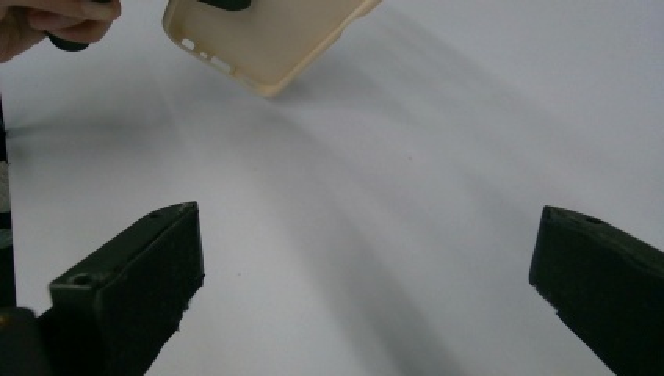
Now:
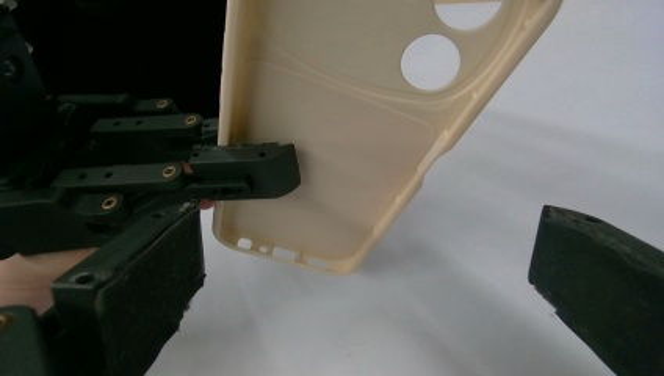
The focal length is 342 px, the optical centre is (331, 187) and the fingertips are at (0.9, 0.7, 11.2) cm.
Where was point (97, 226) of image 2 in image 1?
out of view
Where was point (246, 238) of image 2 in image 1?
[190, 40]
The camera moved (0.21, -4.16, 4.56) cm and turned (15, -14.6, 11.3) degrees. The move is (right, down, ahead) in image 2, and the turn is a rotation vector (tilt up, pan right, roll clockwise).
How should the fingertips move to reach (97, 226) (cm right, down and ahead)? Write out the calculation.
Match in image 1: out of view, so can't triangulate
Depth by eye ≈ 12.4 cm
Right of the camera = (x − centre x) × depth / focal length = (97 − 331) × 12.4 / 342 = -8.5 cm
Down from the camera = (y − centre y) × depth / focal length = (226 − 187) × 12.4 / 342 = 1.4 cm
From the fingertips = (right, down, depth) − fingertips = (-8.5, 1.4, 12.4) − (0.9, 0.7, 11.2) = (-9.4, 0.7, 1.2) cm
Would the fingertips close on that exact spot? no
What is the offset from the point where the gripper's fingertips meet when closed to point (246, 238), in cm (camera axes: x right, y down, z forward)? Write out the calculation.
Match in image 1: (190, 40)
Lens distortion: small
With the camera's turn undone = (190, 40) rotated by (-15, 14.6, -11.3) degrees = (275, 162)
Parallax in y = 162 − 238 = -76 px
Pixels from centre = 162 − 187 = -25 px
Depth = (focal length × move down − pixels from centre × move ahead) / parallax = (342 × (-4.16) − (-25) × 4.56) / (-76) = (-1422.72 − (-114)) / (-76) = -1308.72 / (-76) = 17.2 cm
Right of the camera = (x − centre x) × depth / focal length = (246 − 331) × 17.2 / 342 = -4.3 cm
Down from the camera = (y − centre y) × depth / focal length = (238 − 187) × 17.2 / 342 = 2.6 cm
From the fingertips = (right, down, depth) − fingertips = (-4.3, 2.6, 17.2) − (0.9, 0.7, 11.2) = (-5.2, 1.9, 6.0) cm
Would the fingertips close on that exact spot? no
